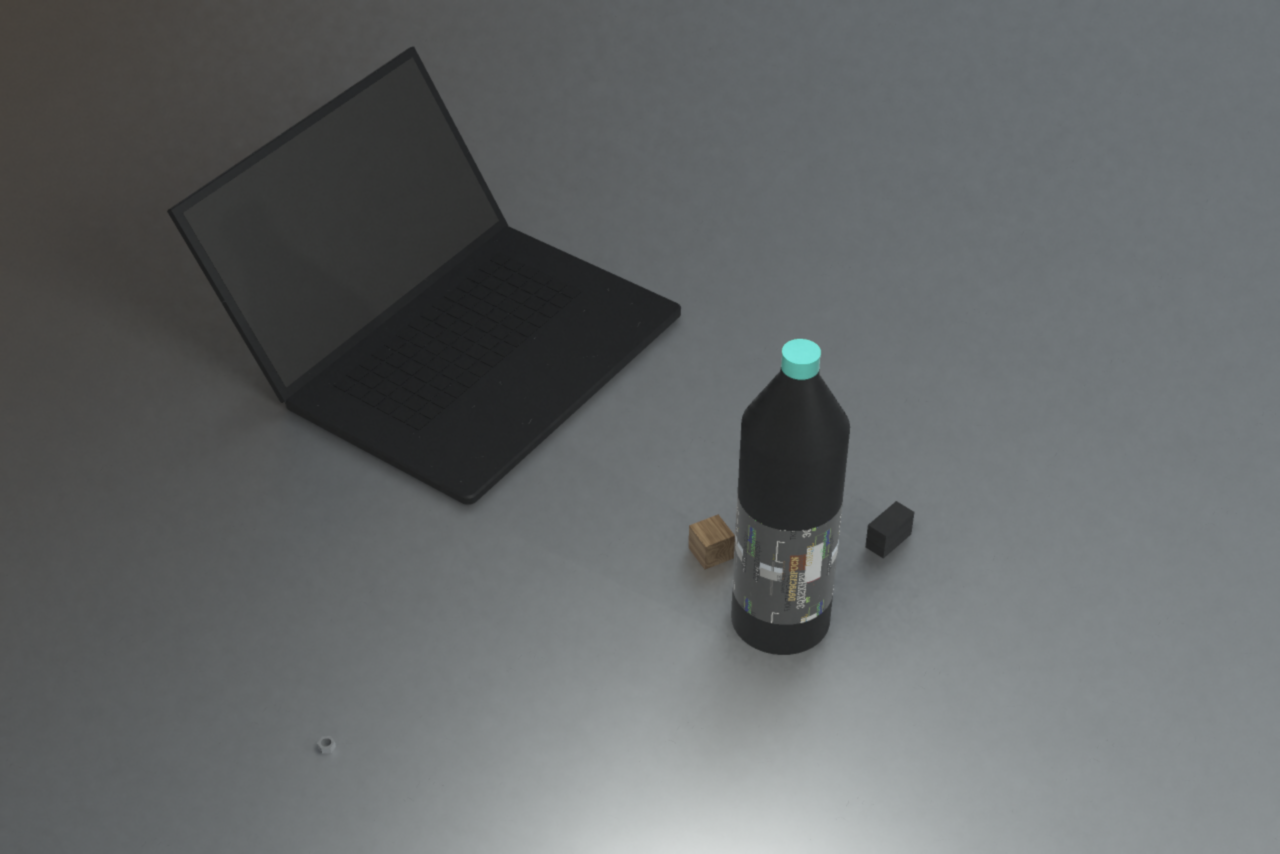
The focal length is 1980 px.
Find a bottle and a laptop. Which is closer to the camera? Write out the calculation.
Bottle: pixel (789, 507), depth ~ 160.3 cm
Laptop: pixel (408, 289), depth ~ 205.9 cm
Depths: 160.3 < 205.9
Answer: bottle
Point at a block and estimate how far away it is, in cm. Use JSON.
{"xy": [711, 541], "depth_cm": 178.5}
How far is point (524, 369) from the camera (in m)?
1.983
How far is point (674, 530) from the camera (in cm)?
183.7
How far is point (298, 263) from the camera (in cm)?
196.7
